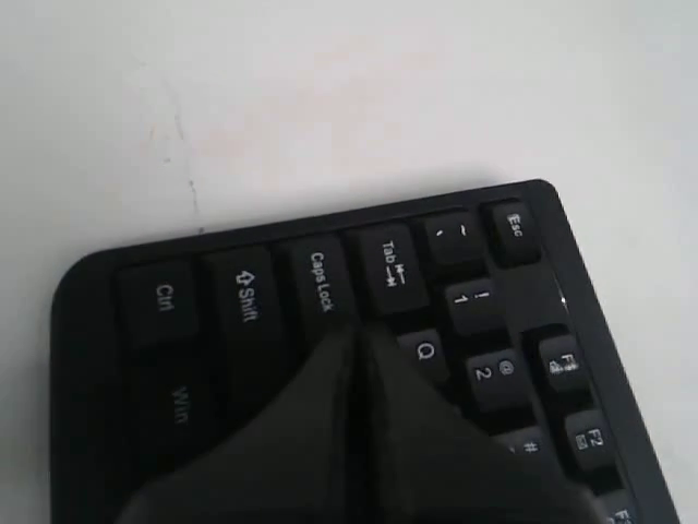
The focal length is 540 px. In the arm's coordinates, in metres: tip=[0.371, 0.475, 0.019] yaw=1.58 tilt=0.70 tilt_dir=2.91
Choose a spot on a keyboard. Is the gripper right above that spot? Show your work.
Keyboard: at (178, 335)
Going straight down, the gripper lands at: (333, 395)
Offset right in the image ≈ -0.040 m
Offset up in the image ≈ 0.011 m
Image right, in the arm's axes = (cos(yaw), sin(yaw)) = (cos(1.58), sin(1.58)) = (-0.009, 1.000)
Image up, in the arm's axes = (-sin(yaw), cos(yaw)) = (-1.000, -0.009)
Move = offset right × image right + offset up × image up = -0.040 × (-0.009, 1.000) + 0.011 × (-1.000, -0.009) = (-0.011, -0.040) m
New position = tip + move = (0.371, 0.475) + (-0.011, -0.040) = (0.360, 0.435) m
Distance to move = √((-0.011)² + (-0.040)²) = 0.041 m
Lined up (within 0.02 m)? 0.041 ≥ 0.02, so no
